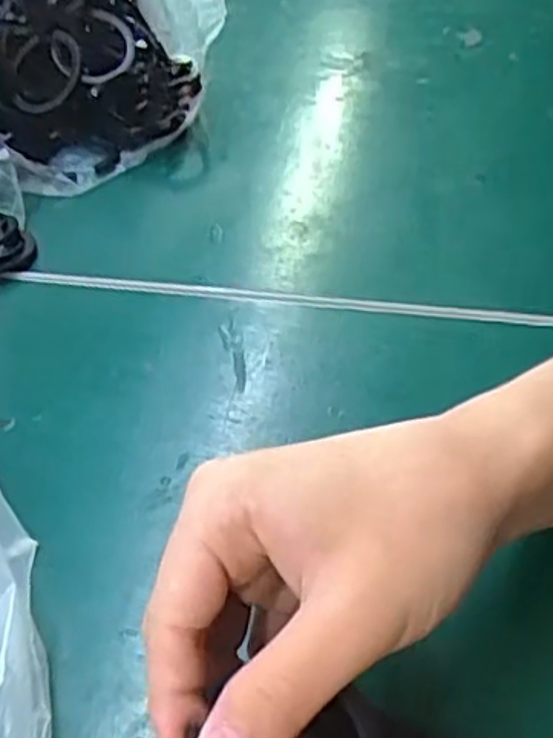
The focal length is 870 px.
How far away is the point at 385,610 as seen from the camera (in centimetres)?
21.2

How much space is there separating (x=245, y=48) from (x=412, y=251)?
229mm

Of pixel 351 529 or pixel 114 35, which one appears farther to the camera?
pixel 114 35

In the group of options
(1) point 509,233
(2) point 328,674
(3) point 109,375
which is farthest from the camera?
(1) point 509,233

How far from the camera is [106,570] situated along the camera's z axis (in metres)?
0.323

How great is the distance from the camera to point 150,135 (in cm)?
52.0

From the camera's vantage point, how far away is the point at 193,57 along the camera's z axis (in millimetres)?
549

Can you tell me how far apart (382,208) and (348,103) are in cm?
10.7

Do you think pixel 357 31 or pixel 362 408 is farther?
pixel 357 31

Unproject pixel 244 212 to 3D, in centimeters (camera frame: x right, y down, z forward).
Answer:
(-1.8, -8.3, 47.8)

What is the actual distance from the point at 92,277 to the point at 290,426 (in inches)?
5.64

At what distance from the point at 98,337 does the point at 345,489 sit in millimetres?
218

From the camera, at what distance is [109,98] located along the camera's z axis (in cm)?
52.5

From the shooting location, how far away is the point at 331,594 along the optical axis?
215 mm

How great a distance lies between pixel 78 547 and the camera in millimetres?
330

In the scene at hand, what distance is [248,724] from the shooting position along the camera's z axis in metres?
0.208

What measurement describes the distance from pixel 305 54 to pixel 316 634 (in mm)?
471

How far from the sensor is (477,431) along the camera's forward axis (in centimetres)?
24.3

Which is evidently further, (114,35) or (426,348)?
(114,35)

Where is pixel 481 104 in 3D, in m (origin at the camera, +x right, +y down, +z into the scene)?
(0.121, -0.156, 0.547)

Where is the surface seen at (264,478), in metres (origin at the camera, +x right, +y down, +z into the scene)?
(-0.003, 0.029, 0.228)

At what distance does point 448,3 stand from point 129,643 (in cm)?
51.2

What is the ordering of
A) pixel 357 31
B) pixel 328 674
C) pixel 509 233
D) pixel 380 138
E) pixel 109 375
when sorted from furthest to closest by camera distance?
pixel 357 31
pixel 380 138
pixel 509 233
pixel 109 375
pixel 328 674
